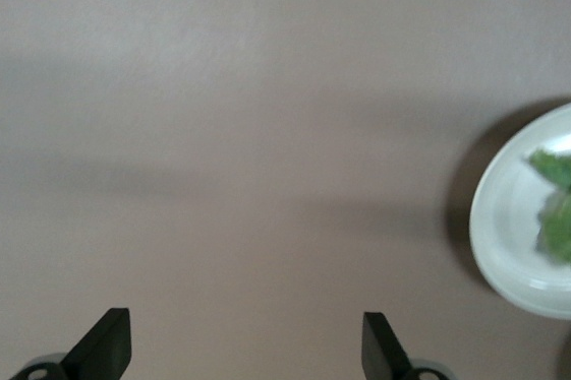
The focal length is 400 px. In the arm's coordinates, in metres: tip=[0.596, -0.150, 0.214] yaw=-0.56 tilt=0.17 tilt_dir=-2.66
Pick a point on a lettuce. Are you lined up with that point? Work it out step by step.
Lettuce: at (570, 208)
Spot straight below the gripper: (280, 194)
Gap right in the picture ≈ 0.257 m
Gap up in the picture ≈ -0.007 m
Picture right, in the arm's axes = (cos(yaw), sin(yaw)) = (cos(-0.56), sin(-0.56)) = (0.847, -0.531)
Picture up, in the arm's axes = (-sin(yaw), cos(yaw)) = (0.531, 0.847)
Move = gap right * picture right + gap up * picture up = 0.257 * (0.847, -0.531) + (-0.007) * (0.531, 0.847) = (0.214, -0.142) m
New position = tip + move = (0.596, -0.150) + (0.214, -0.142) = (0.810, -0.292) m
Distance to move = sqrt(0.214^2 + (-0.142)^2) = 0.257 m
Lined up (within 0.02 m)? 0.257 >= 0.02, so no
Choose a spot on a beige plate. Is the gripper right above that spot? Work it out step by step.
Beige plate: at (503, 238)
Spot straight below the gripper: (280, 194)
Gap right in the picture ≈ 0.204 m
Gap up in the picture ≈ -0.037 m
Picture right, in the arm's axes = (cos(yaw), sin(yaw)) = (cos(-0.56), sin(-0.56)) = (0.847, -0.531)
Picture up, in the arm's axes = (-sin(yaw), cos(yaw)) = (0.531, 0.847)
Move = gap right * picture right + gap up * picture up = 0.204 * (0.847, -0.531) + (-0.037) * (0.531, 0.847) = (0.153, -0.140) m
New position = tip + move = (0.596, -0.150) + (0.153, -0.140) = (0.749, -0.290) m
Distance to move = sqrt(0.153^2 + (-0.140)^2) = 0.207 m
Lined up (within 0.02 m)? 0.207 >= 0.02, so no
